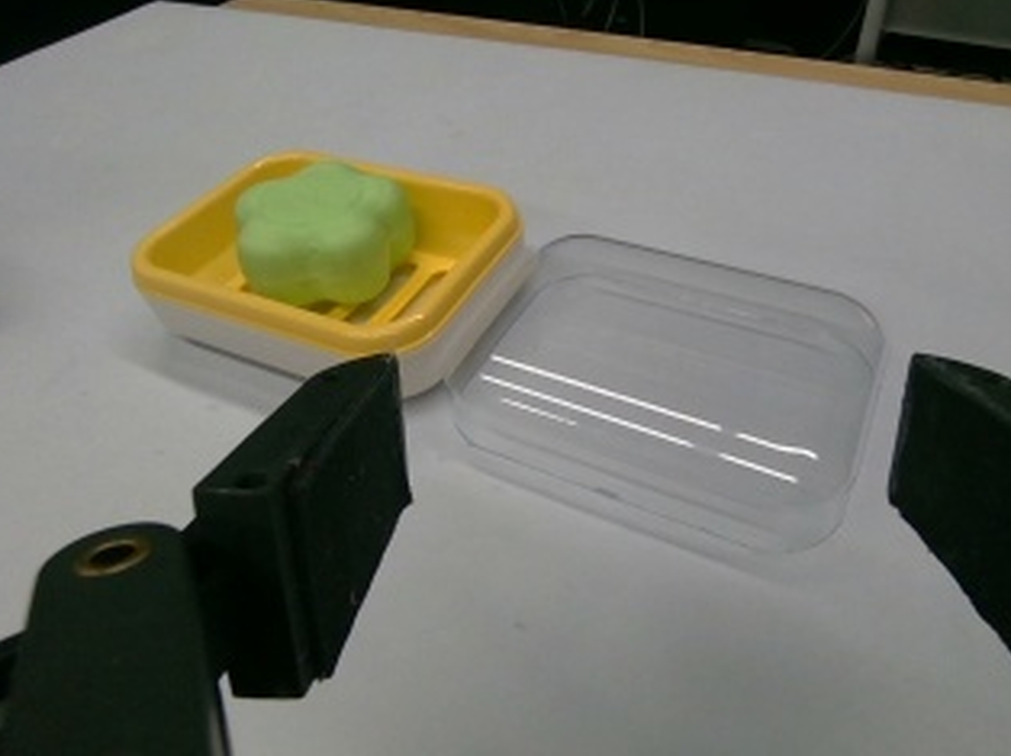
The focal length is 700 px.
- viewer distance to the green flower-shaped soap bar: 246 millimeters
- the green flower-shaped soap bar width estimate: 60 millimeters
- the green flower-shaped soap bar near [326, 217] ↔ the lid near [661, 381] distance: 131 millimeters
- distance camera to the lid near [661, 381]: 243 millimeters
